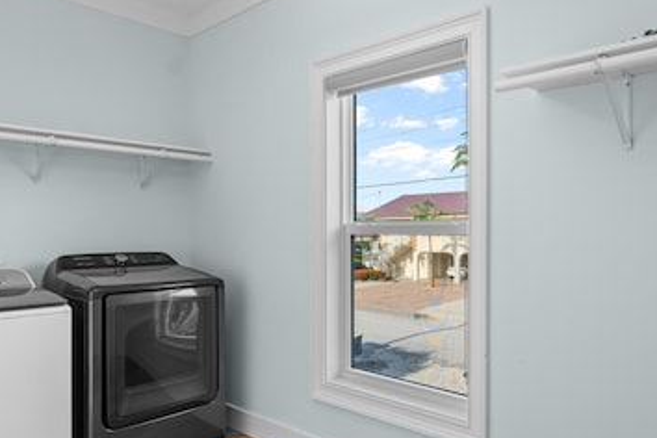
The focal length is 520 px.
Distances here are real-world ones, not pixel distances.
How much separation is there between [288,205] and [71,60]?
57.2 inches

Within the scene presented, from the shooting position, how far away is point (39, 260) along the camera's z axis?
299 centimetres

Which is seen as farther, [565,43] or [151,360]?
[151,360]

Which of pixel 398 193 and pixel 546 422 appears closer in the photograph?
pixel 546 422

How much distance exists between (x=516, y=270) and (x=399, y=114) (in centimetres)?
103

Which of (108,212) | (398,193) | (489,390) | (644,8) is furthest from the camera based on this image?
(108,212)

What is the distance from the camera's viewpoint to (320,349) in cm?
259

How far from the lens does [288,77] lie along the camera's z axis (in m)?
2.80

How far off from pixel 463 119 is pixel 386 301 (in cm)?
95

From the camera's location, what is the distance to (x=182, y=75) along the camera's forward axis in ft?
11.6

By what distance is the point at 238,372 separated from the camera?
10.3 feet

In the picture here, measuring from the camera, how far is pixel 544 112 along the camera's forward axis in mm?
1716

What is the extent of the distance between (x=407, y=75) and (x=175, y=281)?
1531 mm

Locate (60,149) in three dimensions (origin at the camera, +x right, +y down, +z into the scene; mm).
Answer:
(-1400, -368, 3061)

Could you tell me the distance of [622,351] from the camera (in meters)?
1.50

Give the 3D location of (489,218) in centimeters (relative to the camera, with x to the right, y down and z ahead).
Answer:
(61, 0, 187)

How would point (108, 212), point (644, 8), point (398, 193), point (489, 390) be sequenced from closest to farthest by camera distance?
point (644, 8), point (489, 390), point (398, 193), point (108, 212)

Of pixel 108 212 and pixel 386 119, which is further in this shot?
pixel 108 212

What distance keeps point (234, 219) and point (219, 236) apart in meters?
0.18

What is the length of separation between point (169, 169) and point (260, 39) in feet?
3.42

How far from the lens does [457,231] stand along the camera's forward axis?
2105 millimetres

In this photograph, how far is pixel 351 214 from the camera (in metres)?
2.68

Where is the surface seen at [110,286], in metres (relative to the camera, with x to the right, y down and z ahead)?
(-0.96, 0.31, 2.54)
